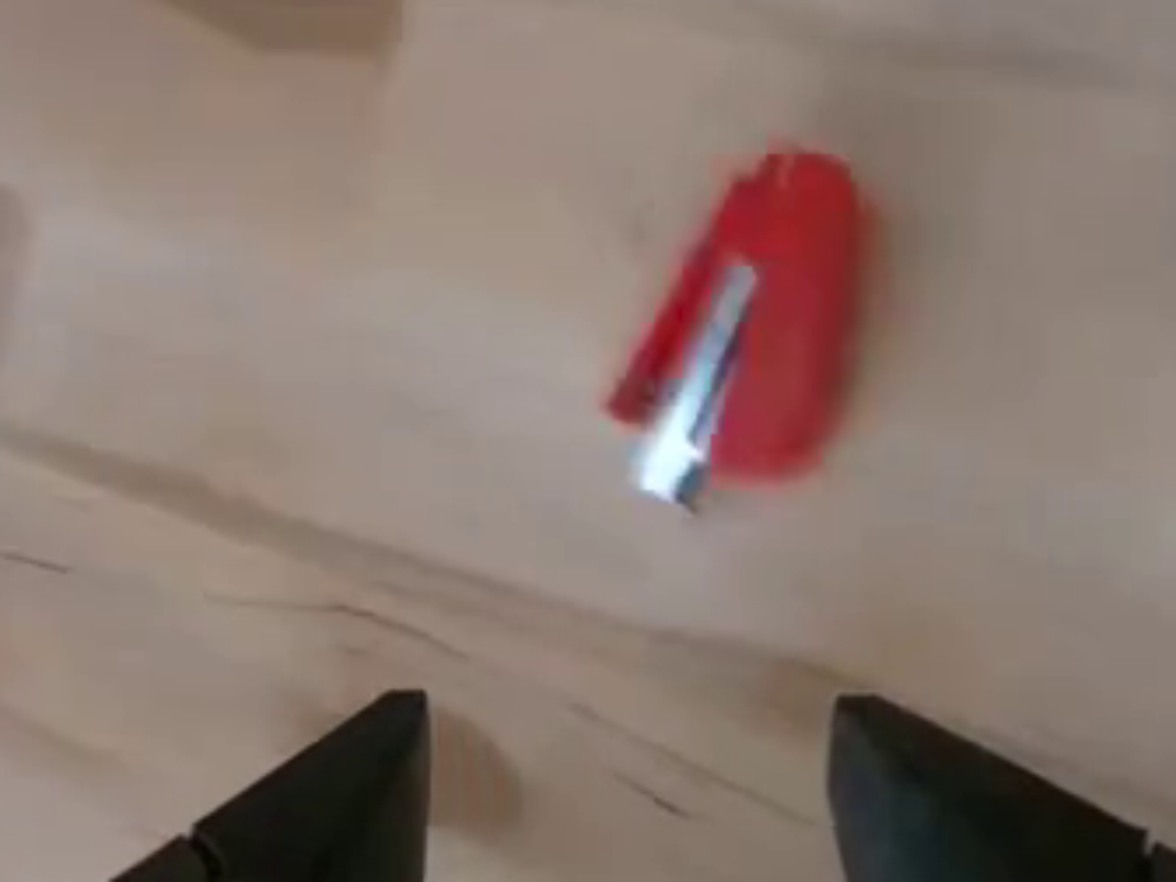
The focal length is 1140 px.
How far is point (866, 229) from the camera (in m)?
0.145
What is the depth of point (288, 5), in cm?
17.4
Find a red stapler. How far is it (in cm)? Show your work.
Pixel: (750, 376)
Edge pixels: (675, 501), (849, 174)
Apparent span = sqrt((849 - 675)**2 + (501 - 174)**2) = 370 px
Actual span ~ 4.6 cm
Depth = focal length * actual span / apparent span = 1140 * 4.6 / 370 = 14.2 cm
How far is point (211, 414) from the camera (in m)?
0.183
